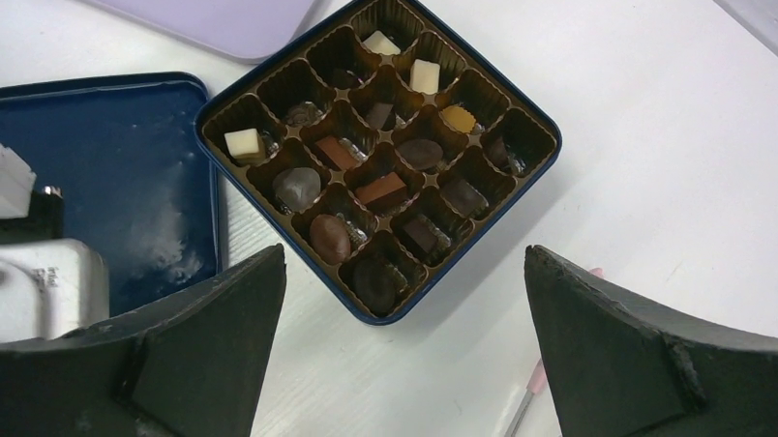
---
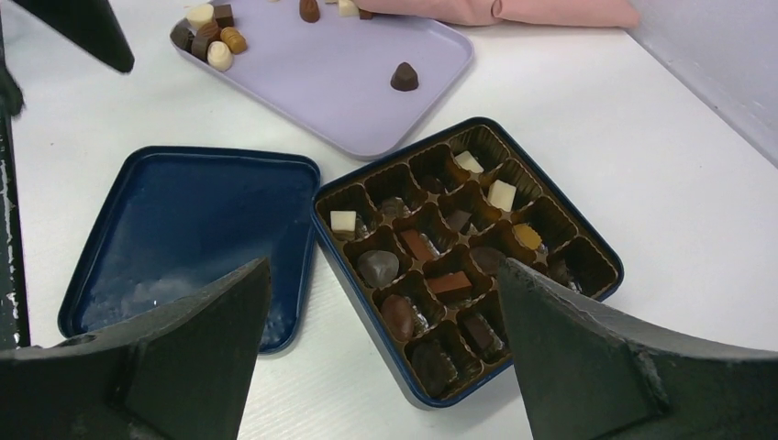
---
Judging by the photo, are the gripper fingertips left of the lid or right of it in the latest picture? right
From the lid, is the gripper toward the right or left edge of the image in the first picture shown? right
